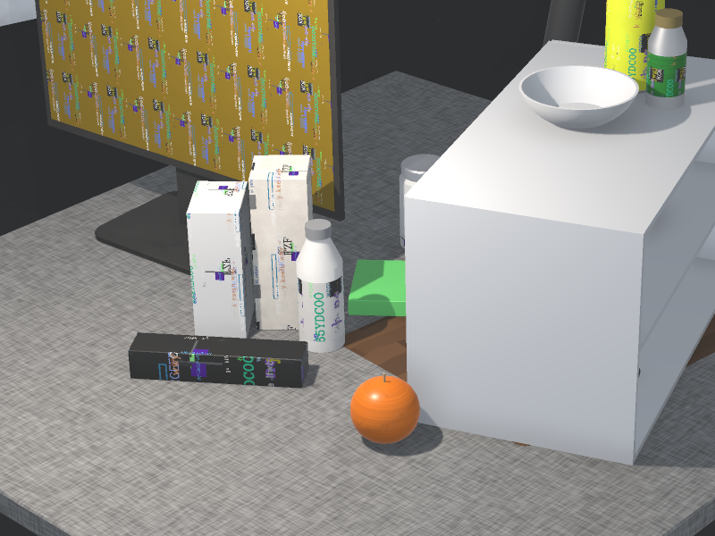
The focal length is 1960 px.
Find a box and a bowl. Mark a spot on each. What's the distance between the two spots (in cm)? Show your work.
Box: pixel (221, 258), depth ≈ 226.3 cm
Bowl: pixel (578, 95), depth ≈ 223.0 cm
Difference in the image plane ≈ 45.0 cm
Depth difference = 226.3 − 223.0 = 3.3 cm
Distance = √(difference in the image plane² + depth difference²) = √(45.0² + 3.3²) = 45.1 cm
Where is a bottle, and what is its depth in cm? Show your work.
Pixel: (667, 62)
Opposite edges: (664, 109), (669, 9)
Size in the image = √((669 − 664)² + (109 − 9)²) = 100 px
True size ≈ 11.3 cm
Depth = focal length × true size / size in the image = 1960 × 11.3 / 100 = 221.5 cm
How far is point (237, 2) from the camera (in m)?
2.343
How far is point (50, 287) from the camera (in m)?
2.447
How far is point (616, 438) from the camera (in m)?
2.046
